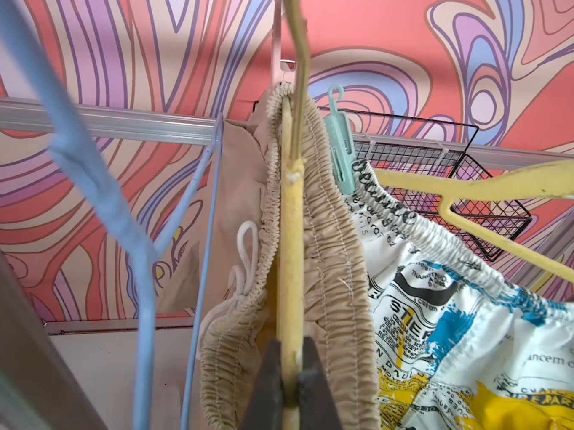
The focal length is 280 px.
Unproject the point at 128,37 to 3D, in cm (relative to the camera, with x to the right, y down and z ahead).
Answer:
(-20.2, -21.2, 34.6)

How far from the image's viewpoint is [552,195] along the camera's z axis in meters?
0.143

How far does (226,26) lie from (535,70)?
497 millimetres

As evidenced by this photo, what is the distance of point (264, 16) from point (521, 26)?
1.269 feet

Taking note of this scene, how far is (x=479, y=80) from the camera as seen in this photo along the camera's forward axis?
451 mm

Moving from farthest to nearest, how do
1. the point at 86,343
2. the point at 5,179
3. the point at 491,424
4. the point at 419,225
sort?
the point at 86,343
the point at 5,179
the point at 491,424
the point at 419,225

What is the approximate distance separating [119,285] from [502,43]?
80.6 cm

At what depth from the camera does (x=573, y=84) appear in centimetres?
47.4

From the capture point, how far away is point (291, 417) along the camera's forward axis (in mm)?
78

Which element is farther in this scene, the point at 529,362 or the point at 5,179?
the point at 5,179

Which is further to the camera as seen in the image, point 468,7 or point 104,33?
point 468,7

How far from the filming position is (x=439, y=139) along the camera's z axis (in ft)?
1.660

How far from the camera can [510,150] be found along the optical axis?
527 millimetres

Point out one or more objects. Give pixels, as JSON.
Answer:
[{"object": "yellow hanger", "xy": [293, 220]}, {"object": "beige shorts", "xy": [335, 254]}]

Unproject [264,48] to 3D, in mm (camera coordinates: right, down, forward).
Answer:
(-32, -217, 379)

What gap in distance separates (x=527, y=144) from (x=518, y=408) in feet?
1.633

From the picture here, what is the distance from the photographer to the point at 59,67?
35.2 cm

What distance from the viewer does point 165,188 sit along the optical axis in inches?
19.09
